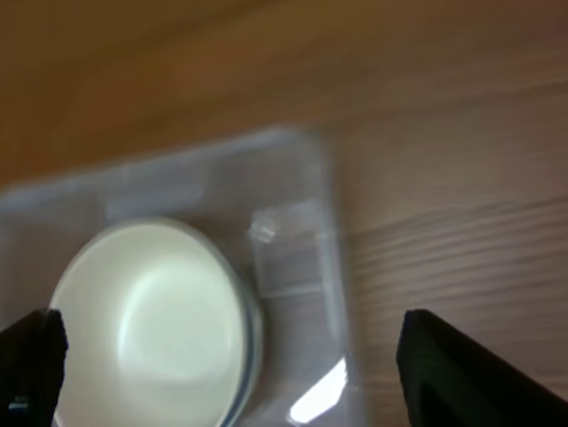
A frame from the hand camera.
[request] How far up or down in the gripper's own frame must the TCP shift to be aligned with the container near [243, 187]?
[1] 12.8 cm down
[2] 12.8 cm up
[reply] 1
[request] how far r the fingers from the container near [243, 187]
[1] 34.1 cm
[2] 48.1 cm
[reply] 1
